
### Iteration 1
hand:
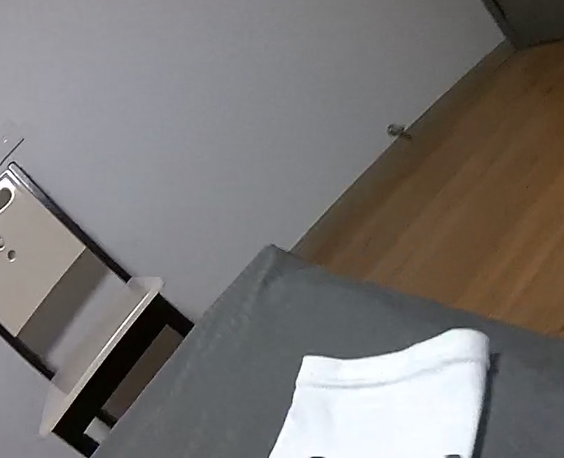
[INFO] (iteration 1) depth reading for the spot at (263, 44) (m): 1.69

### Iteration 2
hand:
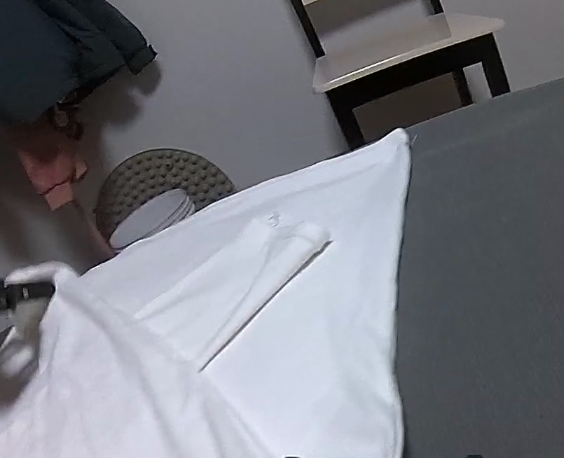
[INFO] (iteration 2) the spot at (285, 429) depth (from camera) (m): 0.21

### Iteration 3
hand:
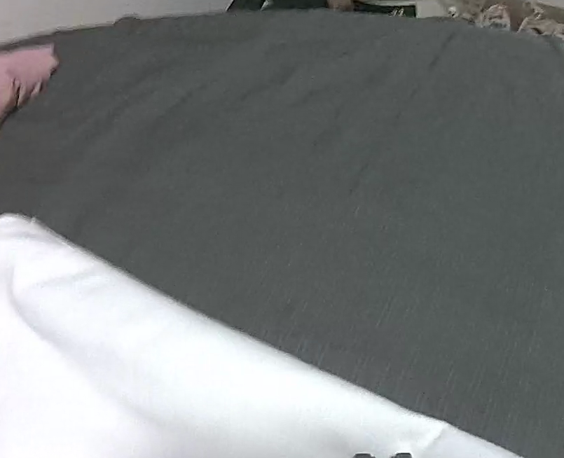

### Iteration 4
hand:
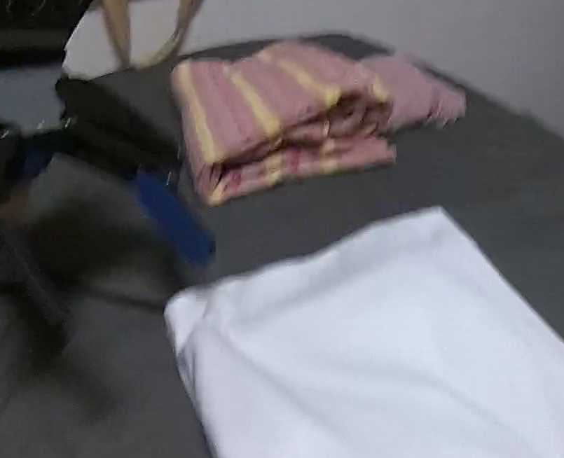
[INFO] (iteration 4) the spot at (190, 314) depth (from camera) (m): 0.28
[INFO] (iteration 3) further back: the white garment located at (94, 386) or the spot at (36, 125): spot at (36, 125)
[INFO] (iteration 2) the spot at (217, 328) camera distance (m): 0.31
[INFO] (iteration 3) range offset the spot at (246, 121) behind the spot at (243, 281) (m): 0.09
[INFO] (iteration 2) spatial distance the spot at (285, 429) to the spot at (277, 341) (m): 0.06
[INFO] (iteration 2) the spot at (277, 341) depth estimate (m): 0.27
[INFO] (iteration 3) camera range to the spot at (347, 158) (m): 0.27
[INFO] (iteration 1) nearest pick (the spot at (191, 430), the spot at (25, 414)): spot at (191, 430)
